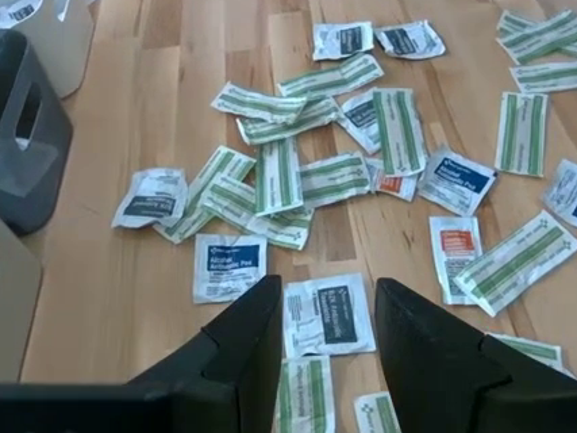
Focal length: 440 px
Determine the physical width of the green-and-white bandage strip at [493, 279].
Answer: approximately 3.1 cm
i need the depth for the green-and-white bandage strip at [493, 279]
Answer: approximately 28.2 cm
